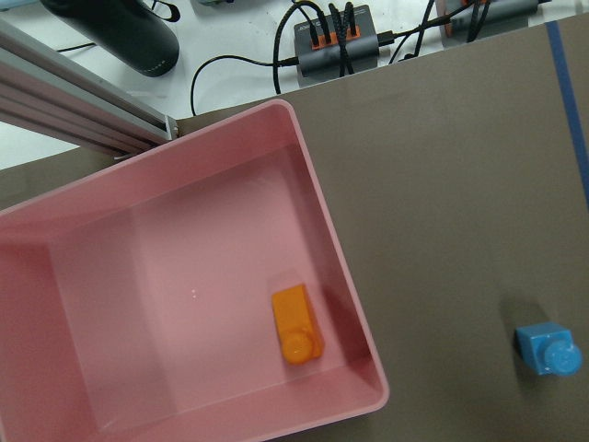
Q1. The surface at 122,138 from the surface at 407,241, distance?
A1. About 27.9 centimetres

Q2. From this vantage point, how far off is the surface at 122,138?
A2. About 38.6 centimetres

Q3. Depth comparison between the surface at 369,237 and the surface at 208,136: which is farther?
A3. The surface at 369,237

Q4. What depth does the camera see the surface at 490,132 at?
A4. About 39.4 centimetres

